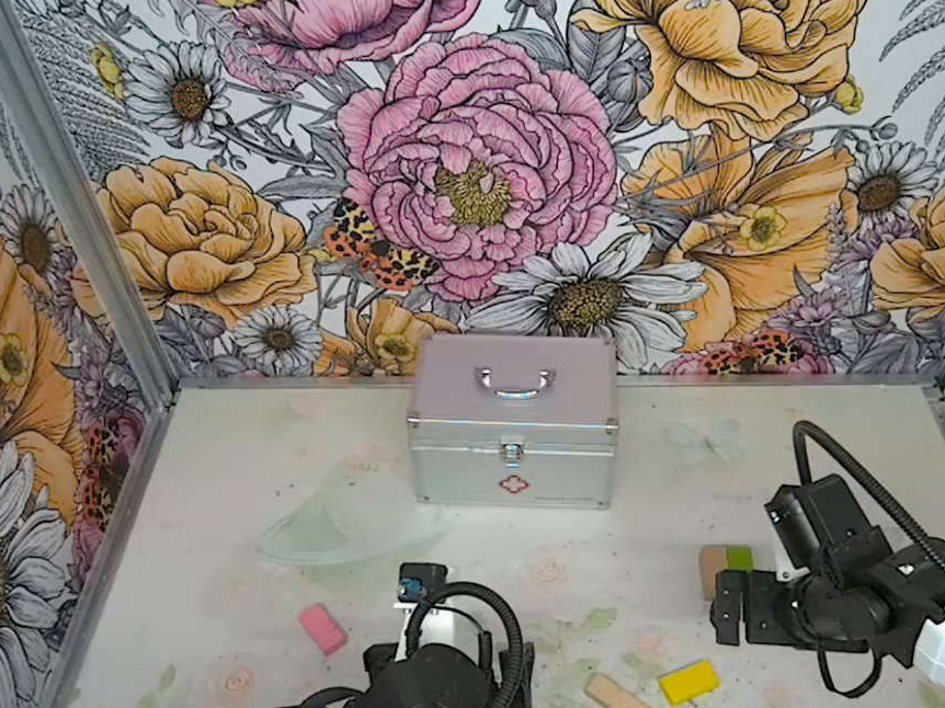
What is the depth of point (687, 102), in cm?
95.6
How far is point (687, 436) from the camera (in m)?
1.171
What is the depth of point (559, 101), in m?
0.953
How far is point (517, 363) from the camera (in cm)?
102.4
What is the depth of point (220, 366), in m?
1.263
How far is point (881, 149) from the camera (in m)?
0.999
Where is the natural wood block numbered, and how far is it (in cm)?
(626, 705), 91.3 cm
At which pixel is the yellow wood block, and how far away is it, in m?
(696, 682), 0.936 m
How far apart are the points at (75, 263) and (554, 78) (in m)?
0.638
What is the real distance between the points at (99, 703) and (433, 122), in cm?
76.6
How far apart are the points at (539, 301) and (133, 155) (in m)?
0.537
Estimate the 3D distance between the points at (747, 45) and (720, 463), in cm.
52.4
